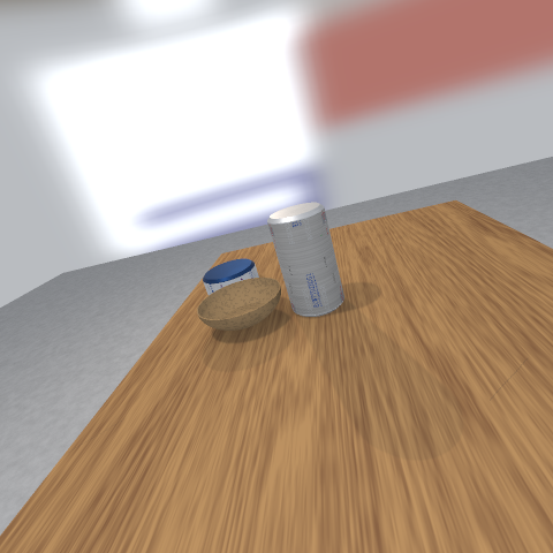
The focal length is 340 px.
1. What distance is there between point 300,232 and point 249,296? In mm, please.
152
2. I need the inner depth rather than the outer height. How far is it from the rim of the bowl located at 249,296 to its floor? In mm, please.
28
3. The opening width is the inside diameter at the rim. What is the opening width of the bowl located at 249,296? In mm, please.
105
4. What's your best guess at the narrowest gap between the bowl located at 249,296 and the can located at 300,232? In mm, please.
7
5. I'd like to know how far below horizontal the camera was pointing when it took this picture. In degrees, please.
21
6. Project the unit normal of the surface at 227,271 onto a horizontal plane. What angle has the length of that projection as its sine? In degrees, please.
1
